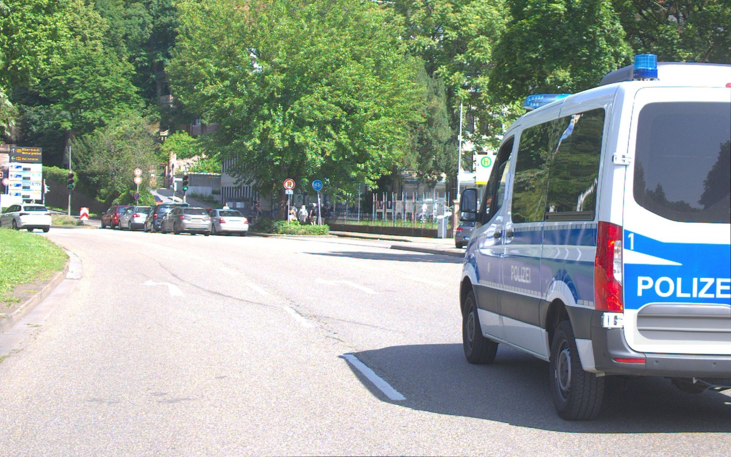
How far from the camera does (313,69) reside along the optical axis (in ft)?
229

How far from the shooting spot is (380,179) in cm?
7229

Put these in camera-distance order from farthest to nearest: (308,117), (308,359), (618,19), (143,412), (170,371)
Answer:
1. (308,117)
2. (618,19)
3. (308,359)
4. (170,371)
5. (143,412)

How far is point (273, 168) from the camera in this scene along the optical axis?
71.5m

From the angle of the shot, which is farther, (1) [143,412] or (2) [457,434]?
(1) [143,412]

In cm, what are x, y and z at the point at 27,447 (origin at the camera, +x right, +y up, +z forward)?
(-207, -137, 807)

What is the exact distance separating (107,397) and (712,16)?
2590cm

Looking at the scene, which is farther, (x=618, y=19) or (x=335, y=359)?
(x=618, y=19)

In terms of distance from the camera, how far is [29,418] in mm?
9094

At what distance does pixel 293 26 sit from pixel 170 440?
61263 mm

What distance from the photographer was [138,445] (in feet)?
26.9

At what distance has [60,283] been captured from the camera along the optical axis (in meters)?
22.2

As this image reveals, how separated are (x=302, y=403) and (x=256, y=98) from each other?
6015 cm

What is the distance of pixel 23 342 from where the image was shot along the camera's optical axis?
14.1 metres

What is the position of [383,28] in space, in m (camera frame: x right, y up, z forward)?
(1.18, 11.17, 75.08)

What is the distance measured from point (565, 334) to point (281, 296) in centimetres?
1214

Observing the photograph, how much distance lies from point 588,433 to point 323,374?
3415 millimetres

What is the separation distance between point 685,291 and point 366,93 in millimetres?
64872

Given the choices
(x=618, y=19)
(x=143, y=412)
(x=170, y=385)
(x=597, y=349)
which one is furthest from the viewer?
(x=618, y=19)

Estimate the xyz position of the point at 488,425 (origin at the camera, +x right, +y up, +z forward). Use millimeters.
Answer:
(861, -1373, 8942)

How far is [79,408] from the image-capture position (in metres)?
9.55

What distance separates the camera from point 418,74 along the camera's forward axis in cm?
7224

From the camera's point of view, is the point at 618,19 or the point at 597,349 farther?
the point at 618,19
